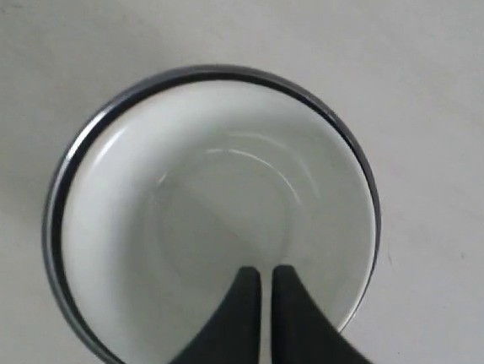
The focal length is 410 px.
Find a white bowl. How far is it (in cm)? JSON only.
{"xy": [212, 171], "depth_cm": 23.8}
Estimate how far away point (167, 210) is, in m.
0.235
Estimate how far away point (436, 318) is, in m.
0.265
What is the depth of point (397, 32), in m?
0.274
